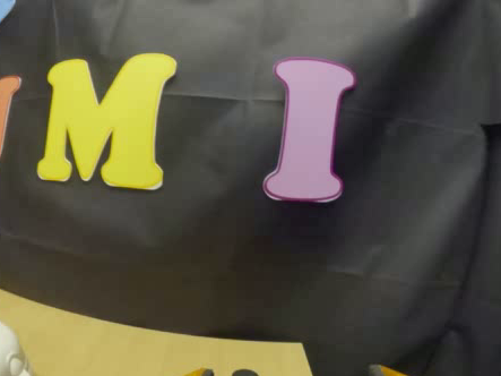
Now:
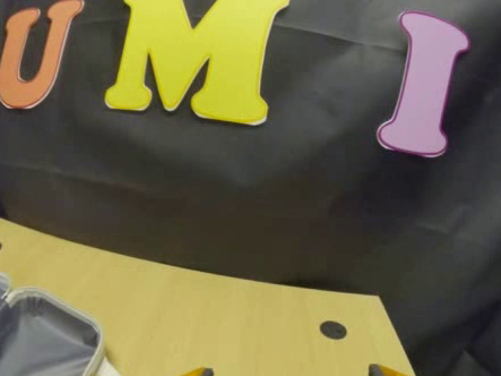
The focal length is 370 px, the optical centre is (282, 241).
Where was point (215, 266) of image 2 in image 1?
[143, 321]
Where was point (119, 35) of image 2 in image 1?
[45, 112]
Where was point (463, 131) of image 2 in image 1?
[367, 167]
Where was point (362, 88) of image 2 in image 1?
[246, 144]
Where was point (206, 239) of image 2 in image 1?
[130, 296]
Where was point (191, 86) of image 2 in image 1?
[100, 158]
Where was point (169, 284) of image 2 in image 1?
[100, 338]
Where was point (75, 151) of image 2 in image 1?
[14, 218]
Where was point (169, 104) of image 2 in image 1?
[84, 175]
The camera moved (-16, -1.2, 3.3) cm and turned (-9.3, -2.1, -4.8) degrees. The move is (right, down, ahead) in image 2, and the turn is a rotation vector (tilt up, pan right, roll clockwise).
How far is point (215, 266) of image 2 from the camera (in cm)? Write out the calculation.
In image 1: (143, 321)
Lens distortion: too large to triangulate
Depth ≈ 81.3 cm
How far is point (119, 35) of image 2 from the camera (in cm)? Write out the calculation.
In image 1: (45, 112)
Lens distortion: too large to triangulate
Depth ≈ 58.3 cm
